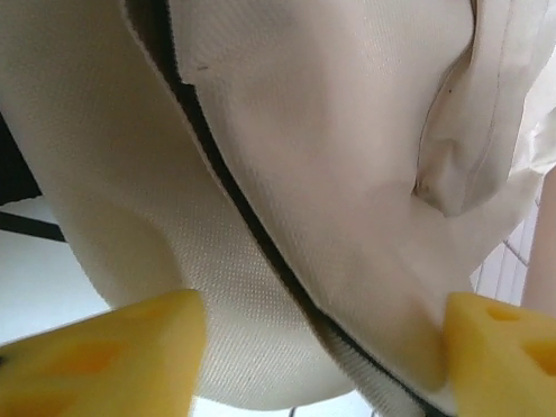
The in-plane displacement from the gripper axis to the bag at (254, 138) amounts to 0.5 inches to the left and 1.4 inches up.
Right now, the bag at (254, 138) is 1.6 inches from the gripper tips.
